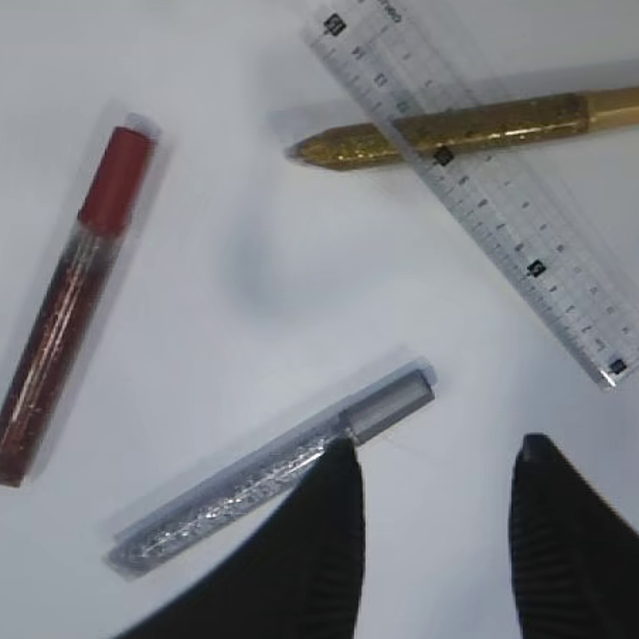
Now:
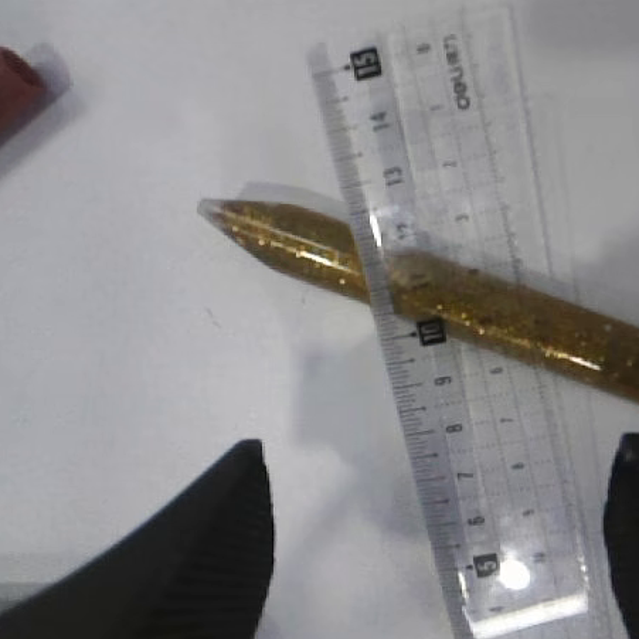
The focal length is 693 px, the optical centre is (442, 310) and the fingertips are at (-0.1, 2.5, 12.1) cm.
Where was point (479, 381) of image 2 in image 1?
[482, 169]
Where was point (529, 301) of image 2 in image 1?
[486, 110]
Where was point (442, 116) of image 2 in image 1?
[390, 32]
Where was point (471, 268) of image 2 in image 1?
[447, 109]
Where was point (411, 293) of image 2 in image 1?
[423, 141]
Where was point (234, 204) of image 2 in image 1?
[302, 144]
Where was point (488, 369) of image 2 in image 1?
[483, 160]
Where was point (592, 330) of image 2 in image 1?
[526, 108]
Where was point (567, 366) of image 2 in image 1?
[523, 136]
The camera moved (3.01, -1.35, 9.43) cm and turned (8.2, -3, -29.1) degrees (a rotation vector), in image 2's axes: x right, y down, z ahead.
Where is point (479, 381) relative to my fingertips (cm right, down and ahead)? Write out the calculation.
Match in image 1: (482, 169)
Lens distortion: small
With the camera's turn undone = (482, 169) rotated by (-8.2, 3, 29.1) degrees = (555, 311)
Shift in x = 555 - 479 = 76 px
Pixels from centre = 555 - 442 = 113 px
Depth = (focal length * move right - pixels from centre * move ahead) / shift = (693 * 3.01 - 113 * 9.43) / 76 = (2085.93 - 1065.59) / 76 = 1020.34 / 76 = 13.4 cm
Right of the camera = (x - centre x) * depth / focal length = (479 - 442) * 13.4 / 693 = 0.7 cm
Down from the camera = (y - centre y) * depth / focal length = (381 - 310) * 13.4 / 693 = 1.4 cm
From the fingertips = (right, down, depth) - fingertips = (0.7, 1.4, 13.4) - (-0.1, 2.5, 12.1) = (0.8, -1.1, 1.3) cm
Would closing now pinch that exact spot? no
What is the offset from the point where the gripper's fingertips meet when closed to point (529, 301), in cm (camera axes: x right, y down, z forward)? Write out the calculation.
Match in image 1: (486, 110)
Lens distortion: small
With the camera's turn undone = (486, 110) rotated by (-8.2, 3, 29.1) degrees = (585, 263)
Shift in x = 585 - 529 = 56 px
Pixels from centre = 585 - 442 = 143 px
Depth = (focal length * move right - pixels from centre * move ahead) / shift = (693 * 3.01 - 143 * 9.43) / 56 = (2085.93 - 1348.49) / 56 = 737.44 / 56 = 13.2 cm
Right of the camera = (x - centre x) * depth / focal length = (529 - 442) * 13.2 / 693 = 1.7 cm
Down from the camera = (y - centre y) * depth / focal length = (301 - 310) * 13.2 / 693 = -0.2 cm
From the fingertips = (right, down, depth) - fingertips = (1.7, -0.2, 13.2) - (-0.1, 2.5, 12.1) = (1.8, -2.7, 1.1) cm
Would closing now pinch that exact spot? no
